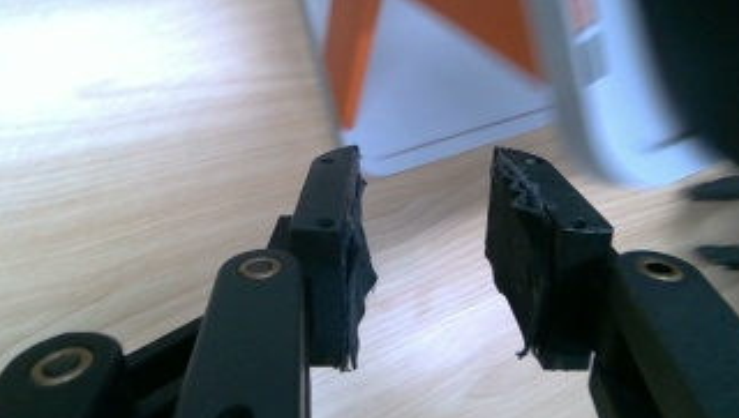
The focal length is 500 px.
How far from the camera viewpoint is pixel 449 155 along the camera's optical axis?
297 millimetres

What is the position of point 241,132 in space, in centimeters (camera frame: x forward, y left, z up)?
(25.1, 6.4, 3.8)

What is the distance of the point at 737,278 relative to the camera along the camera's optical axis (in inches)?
16.04

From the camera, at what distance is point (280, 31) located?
253 mm

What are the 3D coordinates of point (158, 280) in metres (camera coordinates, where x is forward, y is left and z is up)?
(0.242, 0.101, -0.034)

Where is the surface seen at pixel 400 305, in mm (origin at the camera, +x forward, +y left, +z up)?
(295, -18, -56)

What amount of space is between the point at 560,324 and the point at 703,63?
0.241ft

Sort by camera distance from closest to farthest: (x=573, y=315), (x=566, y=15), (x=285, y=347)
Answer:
1. (x=285, y=347)
2. (x=573, y=315)
3. (x=566, y=15)

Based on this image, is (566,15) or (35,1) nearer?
(566,15)

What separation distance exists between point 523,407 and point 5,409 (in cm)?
33.6

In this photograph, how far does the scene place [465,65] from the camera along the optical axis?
28.9cm

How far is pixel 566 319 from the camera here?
83 mm

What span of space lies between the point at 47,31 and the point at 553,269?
23.4 cm

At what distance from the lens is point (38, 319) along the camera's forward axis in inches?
8.93

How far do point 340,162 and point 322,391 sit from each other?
210mm

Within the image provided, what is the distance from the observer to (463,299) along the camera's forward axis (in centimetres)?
31.2

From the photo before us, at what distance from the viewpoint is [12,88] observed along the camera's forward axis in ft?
0.701

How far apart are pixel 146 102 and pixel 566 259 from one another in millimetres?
213

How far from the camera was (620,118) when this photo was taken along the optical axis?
11.9 cm

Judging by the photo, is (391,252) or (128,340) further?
(391,252)

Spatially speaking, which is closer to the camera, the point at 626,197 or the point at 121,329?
the point at 121,329

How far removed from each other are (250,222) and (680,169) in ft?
0.629

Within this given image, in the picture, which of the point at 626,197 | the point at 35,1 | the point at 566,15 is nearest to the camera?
the point at 566,15
